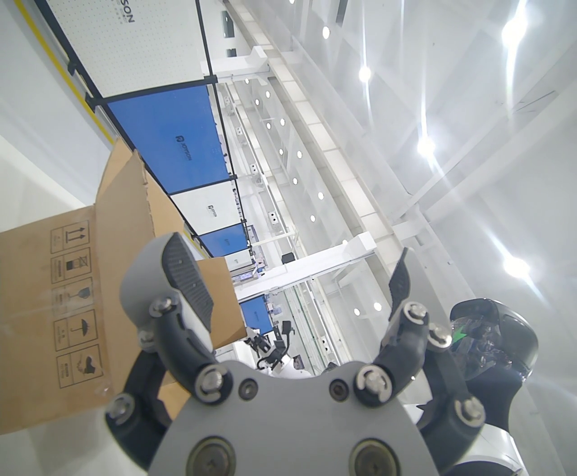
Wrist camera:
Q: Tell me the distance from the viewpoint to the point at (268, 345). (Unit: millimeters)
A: 706
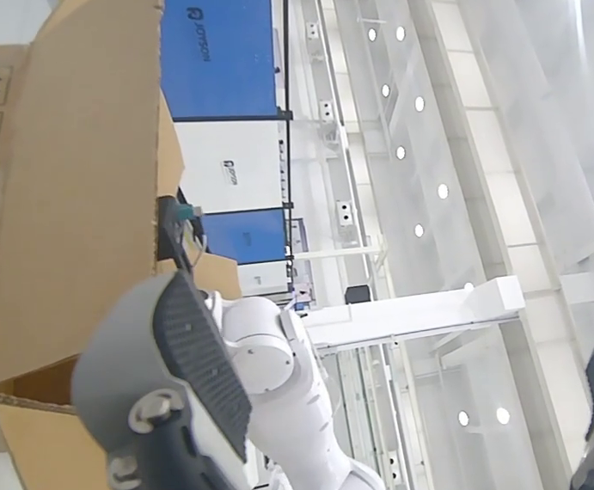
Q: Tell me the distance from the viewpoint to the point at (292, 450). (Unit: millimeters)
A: 475
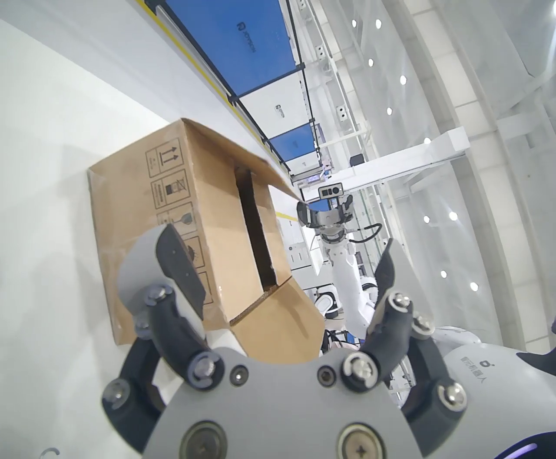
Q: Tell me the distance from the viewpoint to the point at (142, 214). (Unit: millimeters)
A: 243
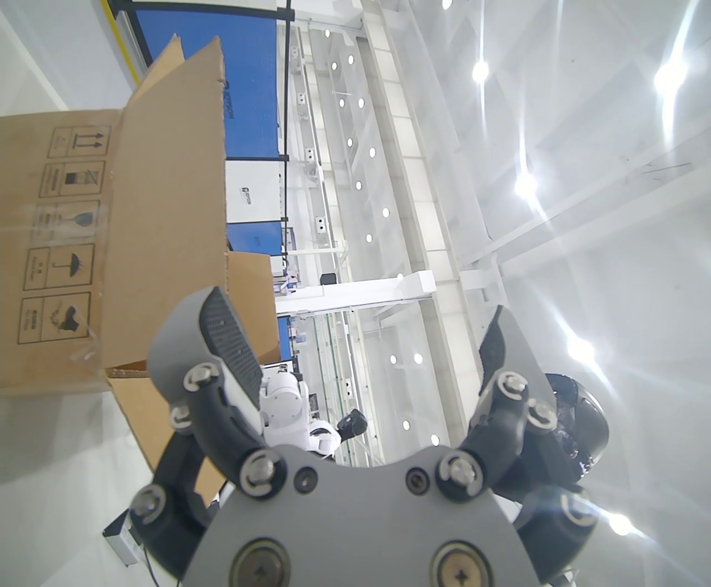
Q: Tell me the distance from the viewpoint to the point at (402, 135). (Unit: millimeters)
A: 5323
